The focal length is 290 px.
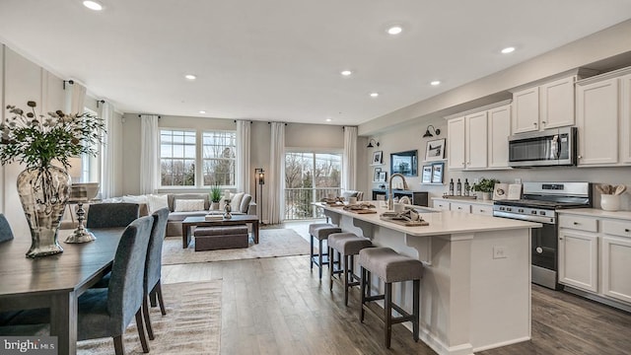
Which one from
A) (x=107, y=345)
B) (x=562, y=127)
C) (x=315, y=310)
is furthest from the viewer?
(x=562, y=127)

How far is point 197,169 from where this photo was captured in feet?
24.7

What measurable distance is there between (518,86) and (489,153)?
105 centimetres

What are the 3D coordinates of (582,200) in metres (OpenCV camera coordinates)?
(3.13, 0.27, 3.41)

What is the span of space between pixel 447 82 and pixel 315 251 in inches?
135

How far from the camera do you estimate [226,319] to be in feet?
8.61

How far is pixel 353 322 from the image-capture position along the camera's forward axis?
255 cm

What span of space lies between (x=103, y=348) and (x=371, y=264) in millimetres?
2102

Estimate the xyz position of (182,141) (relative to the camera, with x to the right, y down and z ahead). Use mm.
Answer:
(-3404, -924, 7465)

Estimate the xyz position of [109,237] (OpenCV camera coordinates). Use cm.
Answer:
(-172, 50, 244)

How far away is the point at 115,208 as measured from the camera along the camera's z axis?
9.84 feet

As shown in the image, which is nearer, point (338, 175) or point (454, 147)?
point (454, 147)

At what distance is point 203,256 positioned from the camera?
15.3ft

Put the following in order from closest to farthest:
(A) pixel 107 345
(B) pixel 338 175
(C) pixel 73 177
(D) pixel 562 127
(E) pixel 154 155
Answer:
(A) pixel 107 345 < (D) pixel 562 127 < (C) pixel 73 177 < (E) pixel 154 155 < (B) pixel 338 175

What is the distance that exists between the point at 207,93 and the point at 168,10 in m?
2.70

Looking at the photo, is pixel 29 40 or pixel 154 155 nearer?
pixel 29 40

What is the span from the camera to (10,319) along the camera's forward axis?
1.65m

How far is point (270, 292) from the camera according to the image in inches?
127

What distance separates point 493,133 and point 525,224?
8.50 feet

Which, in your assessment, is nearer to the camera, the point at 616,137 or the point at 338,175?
the point at 616,137

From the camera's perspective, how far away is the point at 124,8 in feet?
8.45

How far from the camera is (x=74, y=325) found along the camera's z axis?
1.39 m

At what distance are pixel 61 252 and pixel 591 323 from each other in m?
4.19
